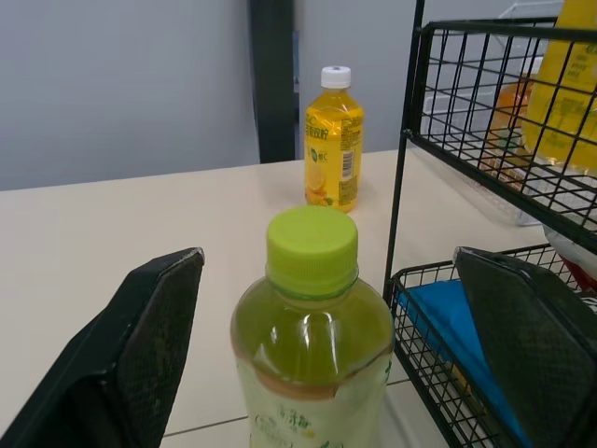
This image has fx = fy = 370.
> Where along the depth axis is point (x=257, y=78), counting from the camera (metres)? No need to be exact. Just the number.
0.63
> Distance from point (x=568, y=328) to the green-capped drink bottle near (x=312, y=344) (metres)? No need to be exact. Just the number.
0.08
> camera to the green-capped drink bottle near (x=312, y=344) distance pls
Report lengths in metres. No need to be exact. Just the number.
0.12
> What's the distance to point (x=354, y=119) from the camera position (metres)? No need to be exact. Just the number.
0.38
> Which is closer to where the photo was taken from, point (x=416, y=124) or point (x=293, y=288)?
point (x=293, y=288)
